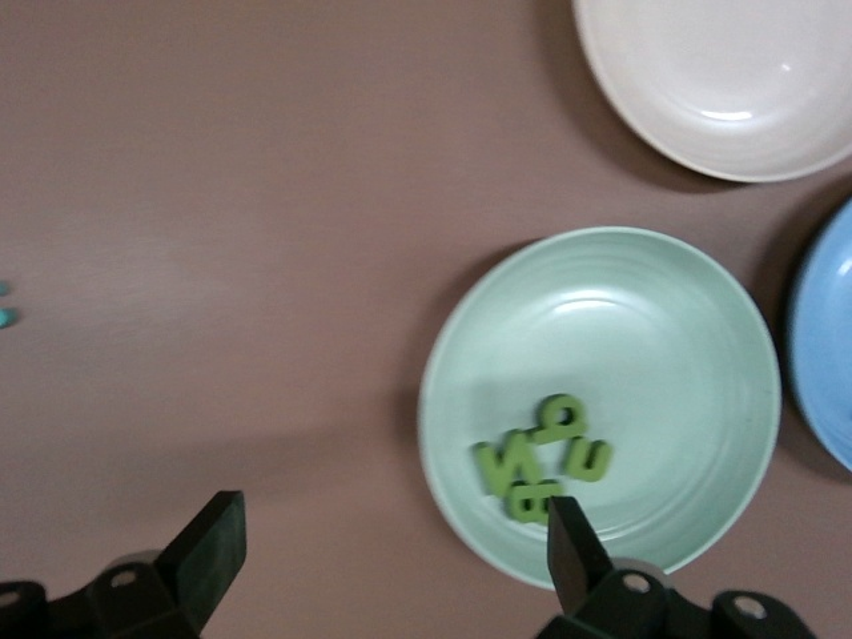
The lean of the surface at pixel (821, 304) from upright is 66°.
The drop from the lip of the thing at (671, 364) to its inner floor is 1.0 inches.
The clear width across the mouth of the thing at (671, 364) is 7.3 inches.
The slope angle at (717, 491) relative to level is 45°.
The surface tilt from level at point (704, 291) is 41°.
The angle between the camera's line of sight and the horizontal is 82°.
